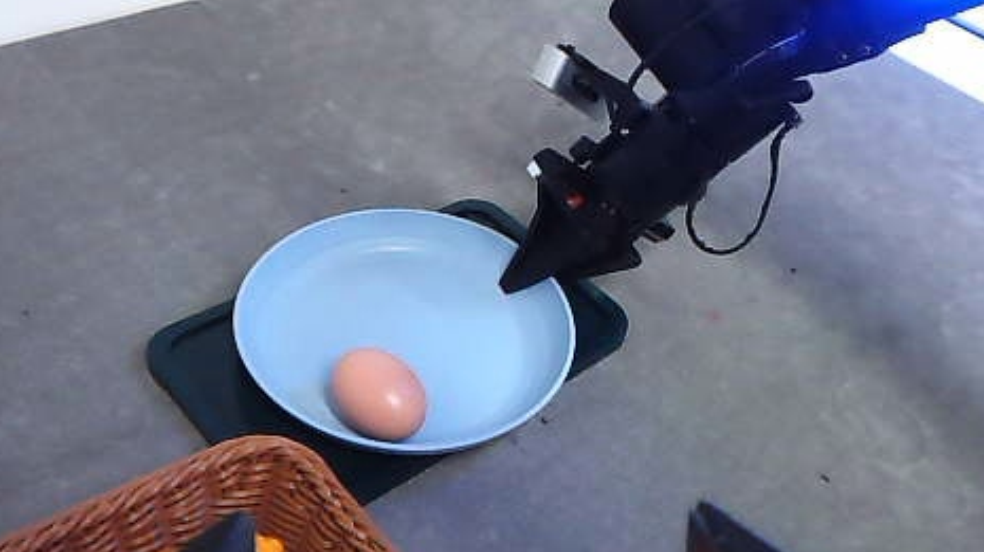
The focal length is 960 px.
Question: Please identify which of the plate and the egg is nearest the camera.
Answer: the egg

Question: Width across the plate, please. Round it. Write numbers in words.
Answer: twenty-one centimetres

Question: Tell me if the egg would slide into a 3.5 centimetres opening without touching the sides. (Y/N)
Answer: N

